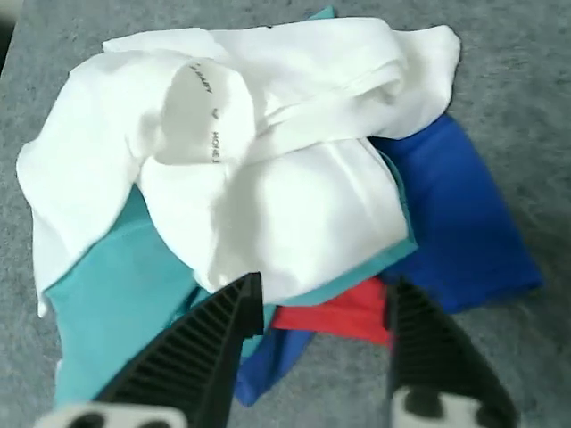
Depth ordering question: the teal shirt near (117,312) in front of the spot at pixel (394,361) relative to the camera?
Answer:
No
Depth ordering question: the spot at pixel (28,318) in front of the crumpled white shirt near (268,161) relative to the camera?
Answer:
No
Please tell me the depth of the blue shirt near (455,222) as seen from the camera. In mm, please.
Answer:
Approx. 228 mm
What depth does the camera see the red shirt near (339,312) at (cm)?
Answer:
Approx. 22.3 cm
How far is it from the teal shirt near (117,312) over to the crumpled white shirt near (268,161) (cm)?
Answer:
Approx. 10.3 cm
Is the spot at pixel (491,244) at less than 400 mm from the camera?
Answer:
Yes
